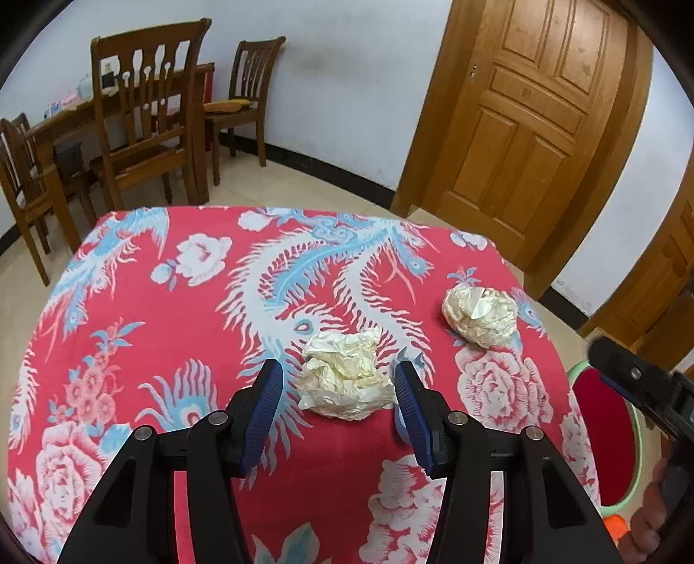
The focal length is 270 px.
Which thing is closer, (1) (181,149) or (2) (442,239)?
(2) (442,239)

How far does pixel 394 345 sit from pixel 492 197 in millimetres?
1438

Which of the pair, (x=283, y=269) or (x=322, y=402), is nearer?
(x=322, y=402)

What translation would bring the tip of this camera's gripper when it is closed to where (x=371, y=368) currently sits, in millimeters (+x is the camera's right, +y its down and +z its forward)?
(18, 7, 23)

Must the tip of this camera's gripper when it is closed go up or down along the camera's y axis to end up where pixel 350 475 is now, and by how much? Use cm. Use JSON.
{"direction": "down", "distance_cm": 7.5}

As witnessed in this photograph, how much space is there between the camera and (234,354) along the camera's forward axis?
178 mm

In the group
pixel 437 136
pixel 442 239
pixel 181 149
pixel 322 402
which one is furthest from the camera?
pixel 437 136

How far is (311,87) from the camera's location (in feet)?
3.960

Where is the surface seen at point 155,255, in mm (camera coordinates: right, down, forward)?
(-189, -42, 223)

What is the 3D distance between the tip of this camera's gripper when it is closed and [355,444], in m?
0.064

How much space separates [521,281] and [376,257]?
141.2 cm

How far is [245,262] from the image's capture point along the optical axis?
240 mm

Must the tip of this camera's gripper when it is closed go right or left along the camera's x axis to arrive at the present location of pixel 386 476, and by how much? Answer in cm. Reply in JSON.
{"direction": "right", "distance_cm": 2.9}

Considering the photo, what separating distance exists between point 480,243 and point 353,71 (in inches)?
51.58

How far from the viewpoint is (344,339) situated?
158 mm

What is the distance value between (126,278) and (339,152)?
1.481m

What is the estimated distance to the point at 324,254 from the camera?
0.267m

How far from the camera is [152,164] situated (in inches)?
27.69

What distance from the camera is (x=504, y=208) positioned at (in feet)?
4.073

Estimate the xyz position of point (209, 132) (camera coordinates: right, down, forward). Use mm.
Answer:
(-734, -911, 1155)

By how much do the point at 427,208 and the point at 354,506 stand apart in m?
1.629

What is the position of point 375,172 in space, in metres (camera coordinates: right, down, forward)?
(0.194, -0.692, 1.379)

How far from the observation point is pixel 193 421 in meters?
0.140

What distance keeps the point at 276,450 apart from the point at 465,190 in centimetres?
155.9

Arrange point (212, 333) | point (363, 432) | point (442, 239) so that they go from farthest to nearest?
point (442, 239), point (212, 333), point (363, 432)

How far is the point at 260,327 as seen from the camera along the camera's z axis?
0.197 m

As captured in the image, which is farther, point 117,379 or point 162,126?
point 162,126
